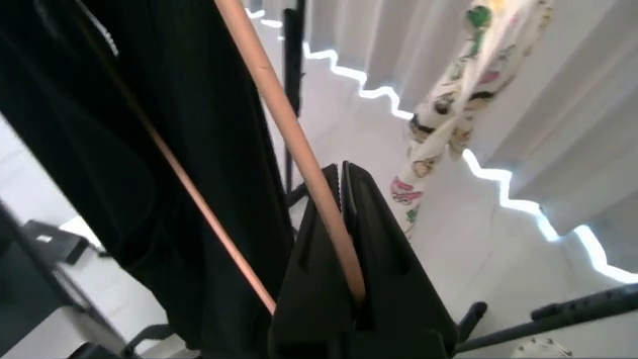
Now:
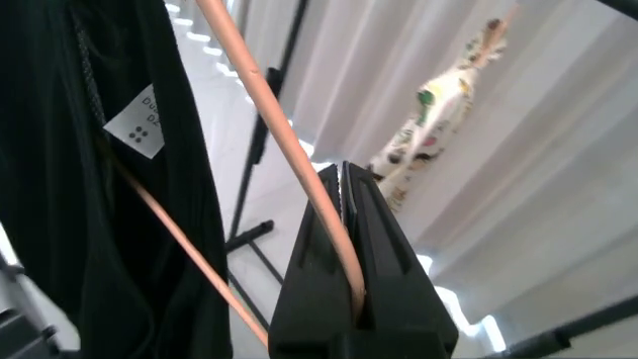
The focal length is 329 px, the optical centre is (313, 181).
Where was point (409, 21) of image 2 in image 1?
out of view
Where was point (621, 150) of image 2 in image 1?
out of view
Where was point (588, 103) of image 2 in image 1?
out of view
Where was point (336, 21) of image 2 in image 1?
out of view
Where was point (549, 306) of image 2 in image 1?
out of view
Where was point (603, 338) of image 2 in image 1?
out of view
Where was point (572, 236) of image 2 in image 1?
out of view
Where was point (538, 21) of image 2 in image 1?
out of view
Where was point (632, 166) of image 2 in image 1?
out of view
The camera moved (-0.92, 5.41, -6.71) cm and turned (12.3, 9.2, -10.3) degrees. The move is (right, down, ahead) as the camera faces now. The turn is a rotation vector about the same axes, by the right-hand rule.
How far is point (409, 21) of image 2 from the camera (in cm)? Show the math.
In image 1: out of view, so can't triangulate
Depth by eye ≈ 112.9 cm
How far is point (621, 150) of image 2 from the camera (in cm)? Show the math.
In image 1: out of view, so can't triangulate
Depth by eye ≈ 81.6 cm
